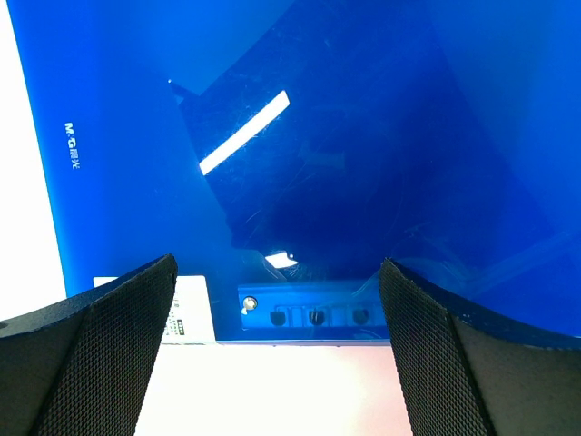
Input: Which is closer: pixel column 565, row 140, pixel column 27, row 206?
Output: pixel column 565, row 140
Input: Distance from camera: which is greater, pixel column 523, row 319 or pixel column 131, row 401?
Output: pixel column 523, row 319
Input: Compared to pixel column 34, row 327, how much farther from the lens is pixel column 433, row 78? Round it. Write numbers in words.
Output: nine centimetres
Input: Guess how far pixel column 136, row 260 is from the lens. Round it. Write numbers in words.
Output: twenty centimetres
Input: Taking depth into account, what's the distance between pixel column 27, row 206 and pixel column 131, row 401? Round it. Write numbers in words.
Output: seventeen centimetres
